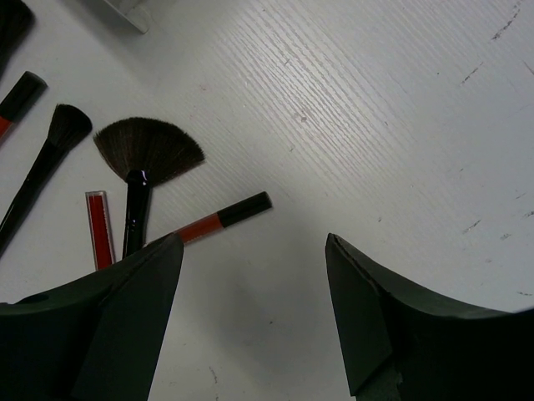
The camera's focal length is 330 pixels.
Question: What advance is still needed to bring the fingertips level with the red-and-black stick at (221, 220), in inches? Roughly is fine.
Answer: 2 inches.

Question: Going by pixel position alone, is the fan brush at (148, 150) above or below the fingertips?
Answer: Above.

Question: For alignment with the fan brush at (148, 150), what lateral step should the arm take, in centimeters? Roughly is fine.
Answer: Left: 8 centimeters.

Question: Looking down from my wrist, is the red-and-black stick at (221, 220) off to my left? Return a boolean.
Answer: True

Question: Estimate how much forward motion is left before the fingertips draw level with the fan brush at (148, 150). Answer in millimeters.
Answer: 98 millimeters.

